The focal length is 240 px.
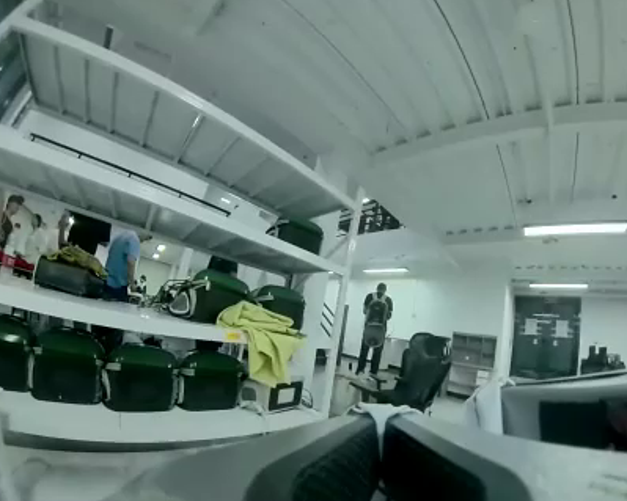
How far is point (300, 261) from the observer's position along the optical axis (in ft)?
4.01

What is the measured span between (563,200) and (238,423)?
350.4 cm

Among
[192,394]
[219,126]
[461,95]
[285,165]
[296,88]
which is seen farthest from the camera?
[296,88]

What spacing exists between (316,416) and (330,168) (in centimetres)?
185.4

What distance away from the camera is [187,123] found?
103.9cm

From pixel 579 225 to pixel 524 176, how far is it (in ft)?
2.57

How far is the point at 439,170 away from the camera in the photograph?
2.27 m

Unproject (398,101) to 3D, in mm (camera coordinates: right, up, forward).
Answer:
(604, 1220, 1712)

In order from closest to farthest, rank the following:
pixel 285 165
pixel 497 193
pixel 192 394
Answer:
pixel 192 394
pixel 285 165
pixel 497 193

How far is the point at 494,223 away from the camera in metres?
2.73

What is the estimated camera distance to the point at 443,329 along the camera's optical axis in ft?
12.88

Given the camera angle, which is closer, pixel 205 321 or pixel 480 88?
pixel 205 321

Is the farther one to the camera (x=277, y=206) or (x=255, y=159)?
(x=277, y=206)

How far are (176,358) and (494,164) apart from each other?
9.283ft

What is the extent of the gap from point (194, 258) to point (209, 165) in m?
6.05

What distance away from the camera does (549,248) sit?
8.776ft

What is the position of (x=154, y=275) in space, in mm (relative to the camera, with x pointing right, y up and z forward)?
(-5720, -697, 8197)

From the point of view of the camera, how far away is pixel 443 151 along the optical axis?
1792 millimetres

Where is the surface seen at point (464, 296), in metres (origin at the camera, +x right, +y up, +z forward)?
(2.846, -0.805, 3.845)

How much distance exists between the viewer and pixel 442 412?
255.2cm

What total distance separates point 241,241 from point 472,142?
1818 mm

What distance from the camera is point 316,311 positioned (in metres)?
1.72

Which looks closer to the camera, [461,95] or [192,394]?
[192,394]
